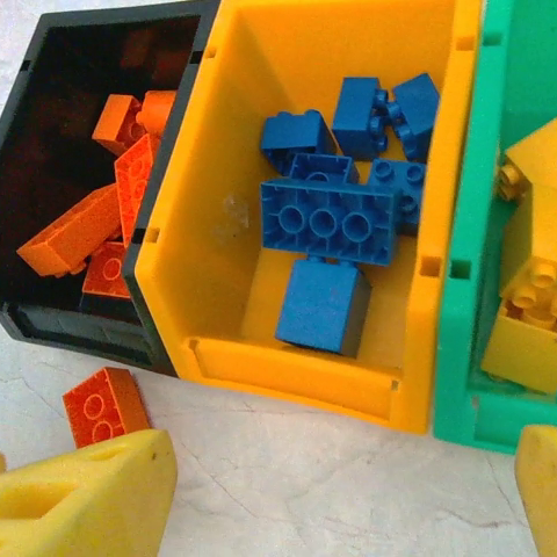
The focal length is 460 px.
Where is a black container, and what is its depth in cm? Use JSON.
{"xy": [44, 163], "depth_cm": 25.8}
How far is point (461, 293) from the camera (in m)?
0.144
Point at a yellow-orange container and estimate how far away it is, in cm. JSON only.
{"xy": [279, 55], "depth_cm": 23.2}
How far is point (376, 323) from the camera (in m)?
0.229
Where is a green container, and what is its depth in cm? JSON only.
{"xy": [552, 55], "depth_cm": 19.5}
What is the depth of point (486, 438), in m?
0.170
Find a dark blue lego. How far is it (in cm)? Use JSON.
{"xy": [325, 302], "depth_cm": 20.4}
